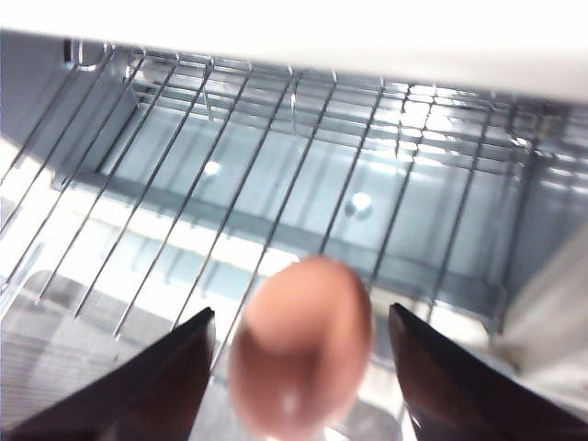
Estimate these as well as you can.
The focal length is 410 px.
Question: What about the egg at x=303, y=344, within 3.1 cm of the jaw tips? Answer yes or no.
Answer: Yes.

